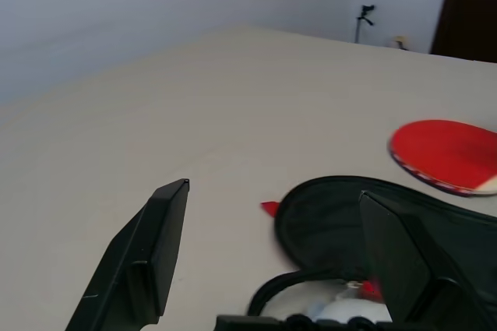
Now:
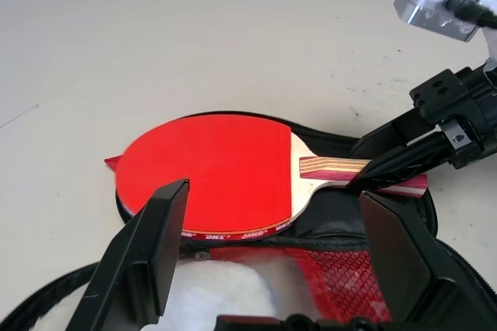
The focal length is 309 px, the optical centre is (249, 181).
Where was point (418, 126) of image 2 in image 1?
out of view
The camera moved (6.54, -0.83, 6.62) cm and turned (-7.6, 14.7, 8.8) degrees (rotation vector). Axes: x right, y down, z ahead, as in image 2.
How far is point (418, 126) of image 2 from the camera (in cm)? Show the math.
In image 1: out of view, so can't triangulate
Depth by eye: about 24.7 cm
